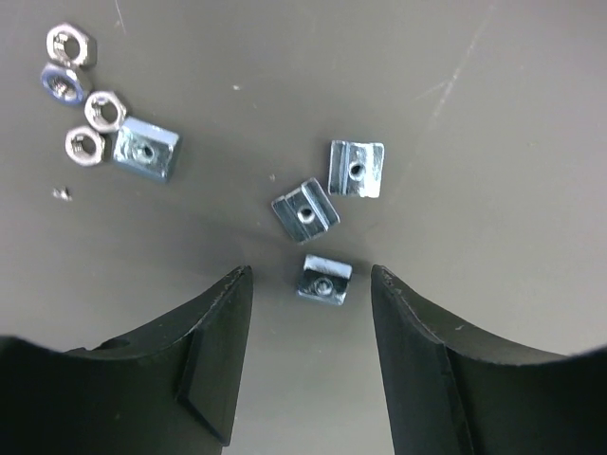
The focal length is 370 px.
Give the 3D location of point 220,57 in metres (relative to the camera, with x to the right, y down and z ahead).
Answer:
(-0.031, -0.059, 0.128)

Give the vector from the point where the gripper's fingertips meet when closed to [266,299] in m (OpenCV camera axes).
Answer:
(-0.019, 0.010, 0.006)

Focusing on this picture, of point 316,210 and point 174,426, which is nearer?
point 174,426

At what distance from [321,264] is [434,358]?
79 mm

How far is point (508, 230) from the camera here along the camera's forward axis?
15.1 cm

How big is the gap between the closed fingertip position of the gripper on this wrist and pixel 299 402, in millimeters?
65

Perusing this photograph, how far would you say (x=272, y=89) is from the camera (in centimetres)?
13.2

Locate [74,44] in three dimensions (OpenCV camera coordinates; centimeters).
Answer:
(-7.9, -6.2, 12.4)

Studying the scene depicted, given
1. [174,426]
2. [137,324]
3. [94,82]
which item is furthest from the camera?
[137,324]

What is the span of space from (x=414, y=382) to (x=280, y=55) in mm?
111

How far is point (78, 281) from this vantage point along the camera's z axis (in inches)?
5.87

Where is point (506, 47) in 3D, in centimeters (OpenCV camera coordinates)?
(7.1, -6.5, 13.1)

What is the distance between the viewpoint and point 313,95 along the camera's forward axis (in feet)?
0.436

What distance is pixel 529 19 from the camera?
12.9cm

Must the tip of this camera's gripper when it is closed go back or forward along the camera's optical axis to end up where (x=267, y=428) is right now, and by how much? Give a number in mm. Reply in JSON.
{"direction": "forward", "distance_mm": 25}

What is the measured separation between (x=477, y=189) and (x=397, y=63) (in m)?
0.057

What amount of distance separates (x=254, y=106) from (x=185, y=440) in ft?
0.344

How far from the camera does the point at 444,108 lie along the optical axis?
5.35 inches

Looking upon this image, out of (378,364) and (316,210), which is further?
(378,364)

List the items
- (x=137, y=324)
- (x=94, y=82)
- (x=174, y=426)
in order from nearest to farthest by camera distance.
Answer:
(x=174, y=426) < (x=94, y=82) < (x=137, y=324)

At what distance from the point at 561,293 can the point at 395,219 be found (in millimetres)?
84

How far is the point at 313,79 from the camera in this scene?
0.431 ft

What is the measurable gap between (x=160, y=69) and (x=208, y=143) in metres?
0.029

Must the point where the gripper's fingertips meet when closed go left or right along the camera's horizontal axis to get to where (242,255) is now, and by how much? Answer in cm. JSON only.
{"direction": "left", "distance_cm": 2.7}

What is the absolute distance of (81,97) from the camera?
126mm

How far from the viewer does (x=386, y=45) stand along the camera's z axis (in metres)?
0.129
